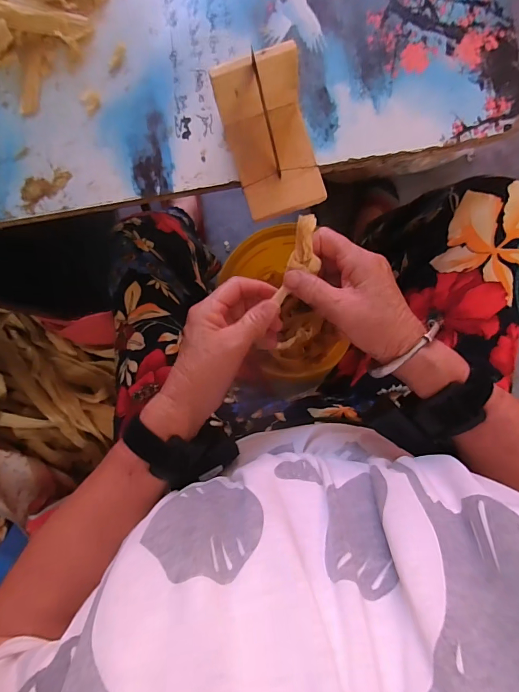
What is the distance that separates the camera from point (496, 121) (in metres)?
0.365

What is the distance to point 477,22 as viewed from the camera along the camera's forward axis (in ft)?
1.229

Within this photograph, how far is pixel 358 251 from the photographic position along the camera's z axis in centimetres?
30.9

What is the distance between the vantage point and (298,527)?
24.4cm

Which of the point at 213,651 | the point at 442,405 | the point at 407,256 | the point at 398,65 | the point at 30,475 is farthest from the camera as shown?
the point at 30,475

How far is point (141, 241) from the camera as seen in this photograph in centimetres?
44.0

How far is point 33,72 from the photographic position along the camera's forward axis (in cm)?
39.8

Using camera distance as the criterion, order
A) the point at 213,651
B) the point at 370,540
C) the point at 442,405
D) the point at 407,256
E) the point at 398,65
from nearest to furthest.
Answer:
the point at 213,651, the point at 370,540, the point at 442,405, the point at 398,65, the point at 407,256

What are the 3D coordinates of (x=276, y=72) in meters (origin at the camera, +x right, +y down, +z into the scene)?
(0.014, -0.236, 0.327)

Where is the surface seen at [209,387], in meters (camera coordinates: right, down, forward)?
(-0.042, 0.035, 0.319)

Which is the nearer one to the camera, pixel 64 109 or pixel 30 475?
pixel 64 109

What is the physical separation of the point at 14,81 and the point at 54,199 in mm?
140

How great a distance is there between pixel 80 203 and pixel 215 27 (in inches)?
8.98

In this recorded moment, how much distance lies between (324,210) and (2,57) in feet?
2.054

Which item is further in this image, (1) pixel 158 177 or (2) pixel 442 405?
(1) pixel 158 177

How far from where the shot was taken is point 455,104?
1.210 ft

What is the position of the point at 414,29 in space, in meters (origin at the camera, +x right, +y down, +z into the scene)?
(0.154, -0.315, 0.377)

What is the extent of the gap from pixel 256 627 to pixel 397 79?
46.0 centimetres

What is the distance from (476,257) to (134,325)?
1.230 feet

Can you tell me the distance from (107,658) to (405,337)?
26.5cm

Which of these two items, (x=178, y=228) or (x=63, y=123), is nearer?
(x=63, y=123)

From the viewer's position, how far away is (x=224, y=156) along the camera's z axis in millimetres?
377

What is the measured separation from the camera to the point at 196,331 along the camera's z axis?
31.8 centimetres
